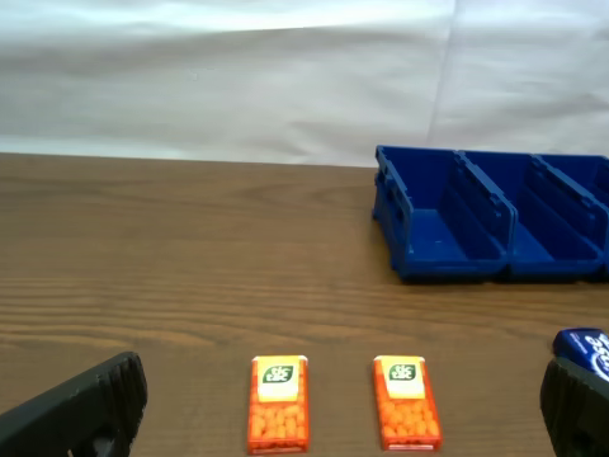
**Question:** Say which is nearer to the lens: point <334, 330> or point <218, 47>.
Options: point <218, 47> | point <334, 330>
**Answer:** point <334, 330>

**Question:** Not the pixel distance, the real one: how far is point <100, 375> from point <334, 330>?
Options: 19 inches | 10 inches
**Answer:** 10 inches

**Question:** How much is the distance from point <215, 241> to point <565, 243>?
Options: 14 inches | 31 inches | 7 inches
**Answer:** 14 inches

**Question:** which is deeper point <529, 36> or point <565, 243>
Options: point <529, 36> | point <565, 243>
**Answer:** point <529, 36>

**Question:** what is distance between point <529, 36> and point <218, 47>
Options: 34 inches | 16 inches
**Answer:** 16 inches

